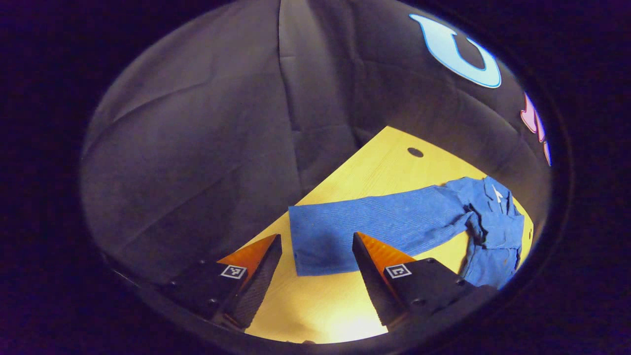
Operator: If you measured from the camera, would the spot at pixel (384, 256) or the spot at pixel (418, 262) be closer?
Robot: the spot at pixel (418, 262)
Operator: If you measured from the camera, would the spot at pixel (368, 240) or the spot at pixel (400, 271) be closer?
Robot: the spot at pixel (400, 271)
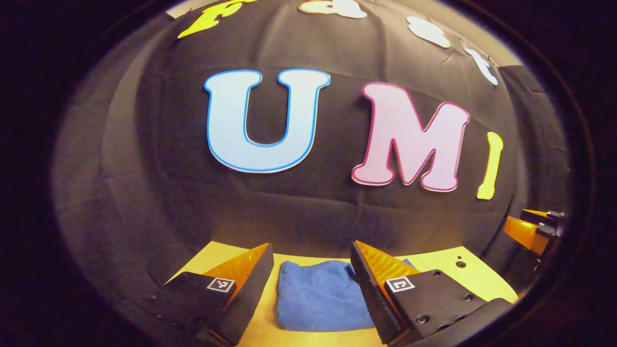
Operator: If you measured from the camera, would the spot at pixel (378, 272) or the spot at pixel (397, 286) be closer?
Robot: the spot at pixel (397, 286)
Operator: If you measured from the camera, would the spot at pixel (385, 289) or the spot at pixel (384, 269) be closer?
Robot: the spot at pixel (385, 289)
